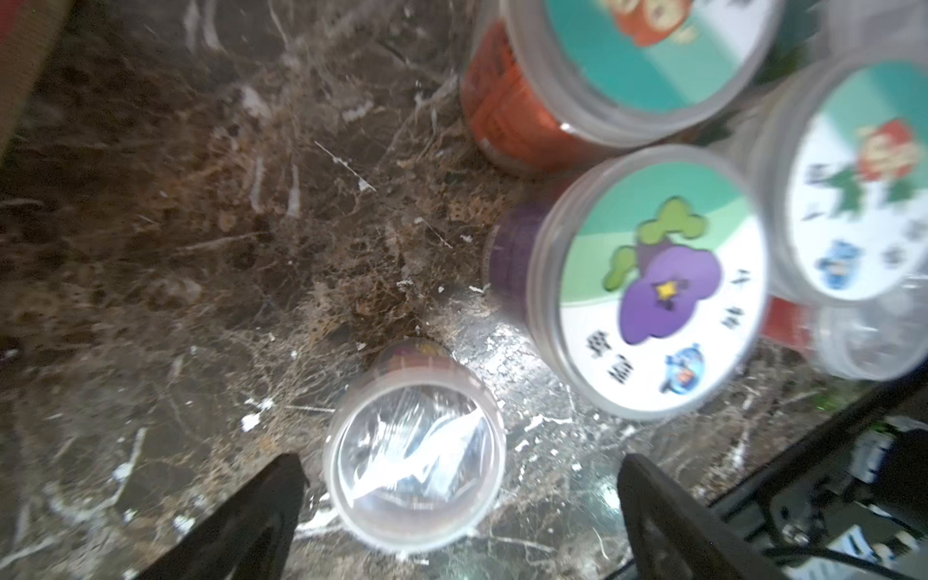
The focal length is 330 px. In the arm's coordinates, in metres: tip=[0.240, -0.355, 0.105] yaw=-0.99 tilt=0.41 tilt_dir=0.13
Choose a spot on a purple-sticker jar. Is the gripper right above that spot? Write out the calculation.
Purple-sticker jar: at (653, 281)
Where the gripper would land: (446, 421)
Offset right in the image ≈ 0.062 m
Offset up in the image ≈ 0.051 m
Image right, in the arm's axes = (cos(yaw), sin(yaw)) = (cos(-0.99), sin(-0.99)) = (0.549, -0.836)
Image up, in the arm's axes = (-sin(yaw), cos(yaw)) = (0.836, 0.549)
Move = offset right × image right + offset up × image up = 0.062 × (0.549, -0.836) + 0.051 × (0.836, 0.549) = (0.077, -0.024) m
Goal = tip + move = (0.240, -0.355) + (0.077, -0.024) = (0.317, -0.379) m
Length of the move = √(0.077² + (-0.024)²) = 0.081 m
Lined up (within 0.02 m)? 0.081 ≥ 0.02, so no
